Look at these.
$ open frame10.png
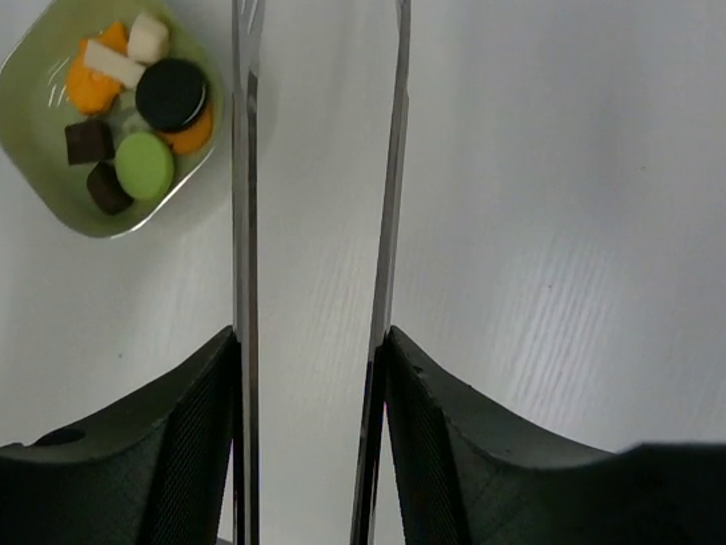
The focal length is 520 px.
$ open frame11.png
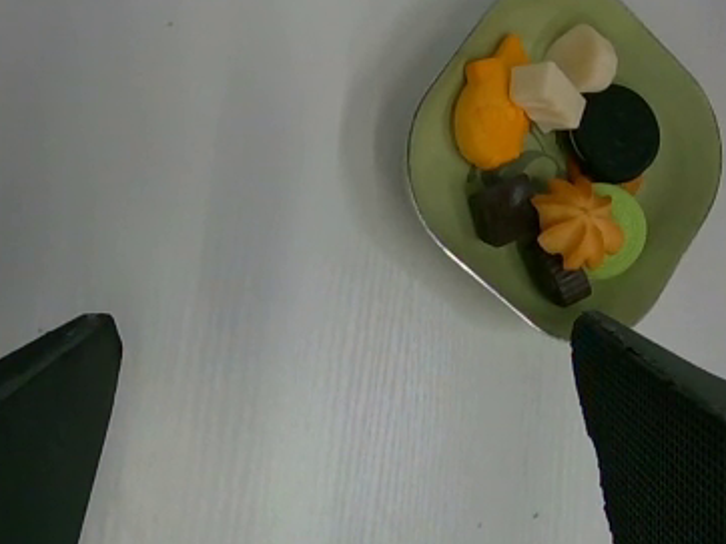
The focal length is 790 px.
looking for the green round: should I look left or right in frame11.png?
right
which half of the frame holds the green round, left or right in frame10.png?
left
